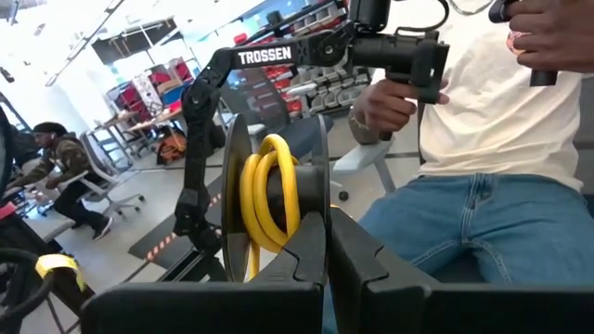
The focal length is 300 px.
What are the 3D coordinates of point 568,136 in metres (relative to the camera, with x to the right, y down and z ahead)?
(0.617, -0.076, 0.682)

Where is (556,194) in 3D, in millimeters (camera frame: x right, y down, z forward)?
(525, 50, 607)

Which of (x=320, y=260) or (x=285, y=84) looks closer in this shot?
(x=320, y=260)

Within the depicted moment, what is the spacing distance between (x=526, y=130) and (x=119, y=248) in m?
3.22

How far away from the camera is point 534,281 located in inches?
18.94

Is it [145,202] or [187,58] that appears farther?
[187,58]

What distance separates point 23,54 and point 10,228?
218.65 inches

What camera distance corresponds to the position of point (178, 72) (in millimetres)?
4933

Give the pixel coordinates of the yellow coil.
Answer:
[248,199]

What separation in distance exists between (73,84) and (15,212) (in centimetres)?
544.9

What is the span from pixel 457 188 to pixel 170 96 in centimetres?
495.4

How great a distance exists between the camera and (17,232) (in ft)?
1.51

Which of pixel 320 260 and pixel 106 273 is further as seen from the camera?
pixel 106 273

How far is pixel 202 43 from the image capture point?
4.93 m

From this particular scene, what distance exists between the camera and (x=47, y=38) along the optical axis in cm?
437.7

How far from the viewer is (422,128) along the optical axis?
0.91m

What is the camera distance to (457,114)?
78.8 cm

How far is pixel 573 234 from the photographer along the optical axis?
0.50m
